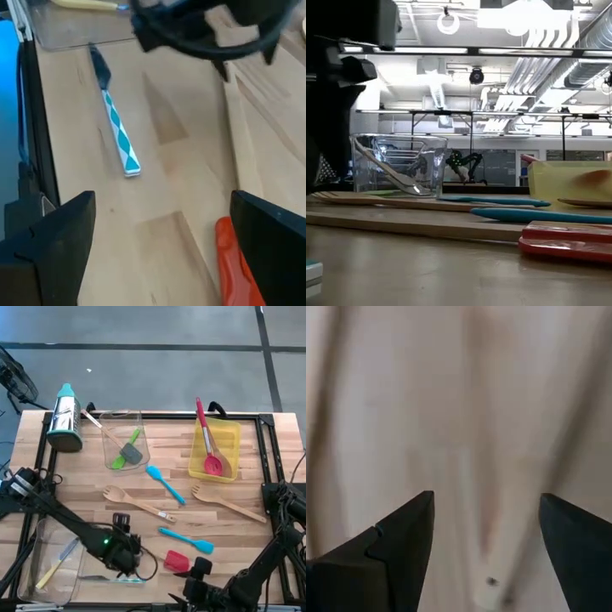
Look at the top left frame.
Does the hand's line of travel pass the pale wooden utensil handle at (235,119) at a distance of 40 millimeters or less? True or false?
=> False
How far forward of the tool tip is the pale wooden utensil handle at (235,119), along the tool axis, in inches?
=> 7.3 inches
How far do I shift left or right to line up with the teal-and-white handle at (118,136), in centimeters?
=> 3.2 centimeters left
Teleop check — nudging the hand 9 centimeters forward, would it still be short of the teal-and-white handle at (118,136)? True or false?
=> True
